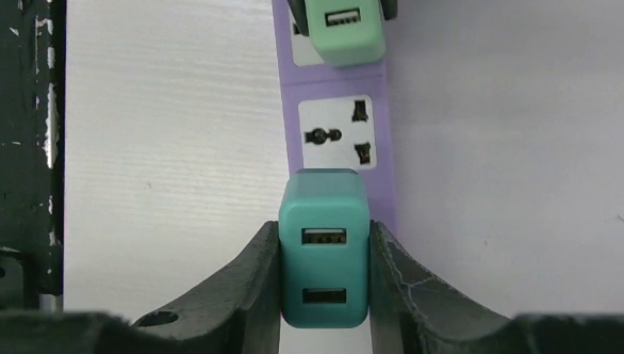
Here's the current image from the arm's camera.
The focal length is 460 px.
dist the spot at (441,188) to the spot at (180,291)? (Unit: meters) Digits only. 0.156
Could you estimate how far the spot at (202,210) is from the camera? (Unit: meters) Digits only. 0.257
I want to know how far the spot at (210,173) is from the spot at (202,210). (Unit: meters) Digits only. 0.021
